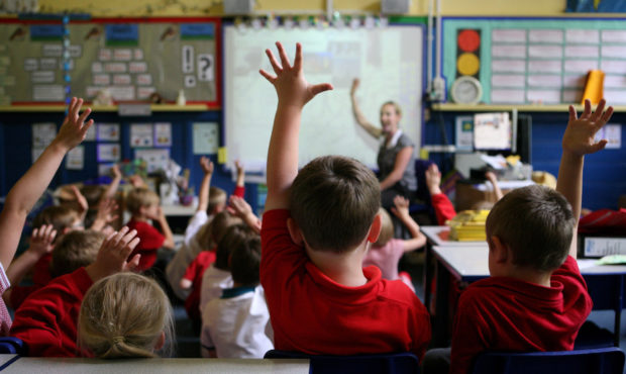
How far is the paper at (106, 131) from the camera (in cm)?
519.9
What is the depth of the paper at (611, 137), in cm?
516.0
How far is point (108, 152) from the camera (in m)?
5.22
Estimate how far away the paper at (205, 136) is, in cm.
519.9
